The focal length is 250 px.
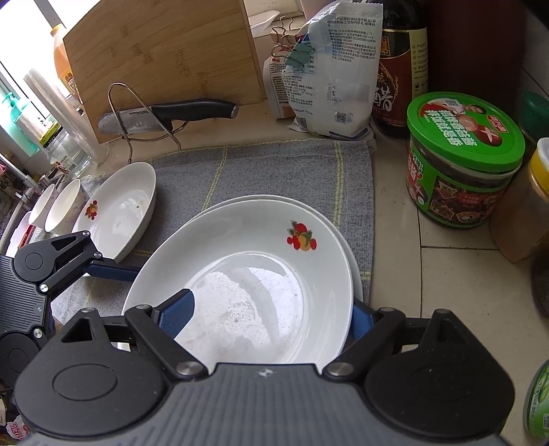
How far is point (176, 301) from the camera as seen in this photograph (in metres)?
0.118

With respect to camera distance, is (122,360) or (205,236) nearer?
(122,360)

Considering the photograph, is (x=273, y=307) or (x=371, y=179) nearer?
(x=273, y=307)

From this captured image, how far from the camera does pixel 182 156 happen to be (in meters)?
0.345

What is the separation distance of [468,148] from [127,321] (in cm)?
20.5

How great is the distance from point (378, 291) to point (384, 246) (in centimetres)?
3.9

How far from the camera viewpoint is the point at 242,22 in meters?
0.207

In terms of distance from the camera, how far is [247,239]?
7.51 inches

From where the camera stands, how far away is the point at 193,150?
0.339 meters

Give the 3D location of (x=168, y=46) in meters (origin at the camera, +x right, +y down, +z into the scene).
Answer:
(-0.125, -0.244, 0.244)

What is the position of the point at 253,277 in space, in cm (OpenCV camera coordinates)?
(-0.9, 3.0, 17.8)

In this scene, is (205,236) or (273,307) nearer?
(273,307)

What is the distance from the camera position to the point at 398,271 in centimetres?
17.9

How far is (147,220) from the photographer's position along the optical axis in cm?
27.0

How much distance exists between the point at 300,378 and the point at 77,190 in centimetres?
48.8

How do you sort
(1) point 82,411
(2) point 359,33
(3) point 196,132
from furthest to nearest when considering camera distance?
(3) point 196,132 → (2) point 359,33 → (1) point 82,411

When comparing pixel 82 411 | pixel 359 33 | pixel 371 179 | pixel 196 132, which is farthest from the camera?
pixel 196 132

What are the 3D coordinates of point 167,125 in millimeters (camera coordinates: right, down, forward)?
(-140, -157, 323)

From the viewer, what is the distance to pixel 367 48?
162 millimetres

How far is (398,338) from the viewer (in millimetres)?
76

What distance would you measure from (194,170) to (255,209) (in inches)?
7.04

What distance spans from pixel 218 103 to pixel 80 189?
273 mm

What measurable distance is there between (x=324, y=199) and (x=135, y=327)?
0.197 m
